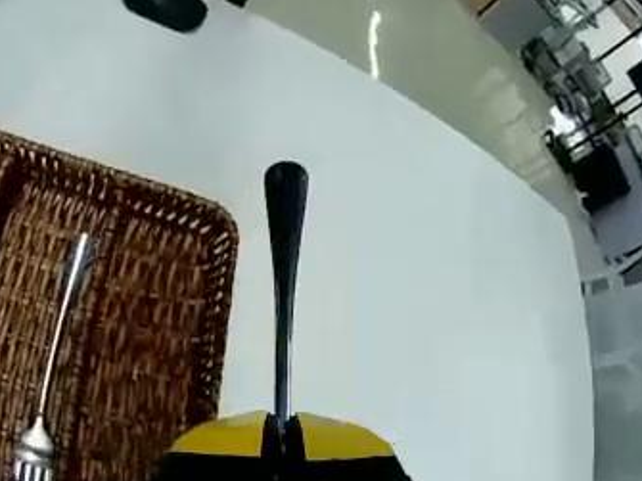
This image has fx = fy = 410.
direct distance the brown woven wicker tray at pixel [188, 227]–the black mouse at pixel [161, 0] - 0.266 metres
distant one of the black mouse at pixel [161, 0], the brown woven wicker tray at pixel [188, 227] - the black mouse
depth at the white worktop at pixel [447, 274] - 0.462 metres
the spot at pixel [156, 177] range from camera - 0.304 metres
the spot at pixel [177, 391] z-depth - 0.247 metres
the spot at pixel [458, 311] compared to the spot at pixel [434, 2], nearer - the spot at pixel [458, 311]
